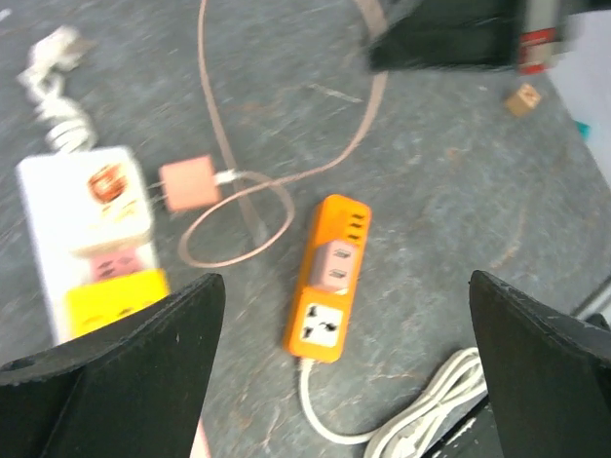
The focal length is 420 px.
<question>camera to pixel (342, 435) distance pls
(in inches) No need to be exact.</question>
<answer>I'd say 16 in.</answer>
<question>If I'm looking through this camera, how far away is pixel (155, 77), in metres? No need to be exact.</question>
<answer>It's roughly 0.42 m from the lens.</answer>
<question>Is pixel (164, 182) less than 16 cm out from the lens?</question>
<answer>No.</answer>
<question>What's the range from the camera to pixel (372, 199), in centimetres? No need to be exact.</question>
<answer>Roughly 47 cm from the viewpoint.</answer>
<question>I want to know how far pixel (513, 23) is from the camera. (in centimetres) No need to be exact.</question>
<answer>19 cm from the camera.</answer>
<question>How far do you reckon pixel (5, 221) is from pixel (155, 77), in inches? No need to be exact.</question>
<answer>7 in</answer>
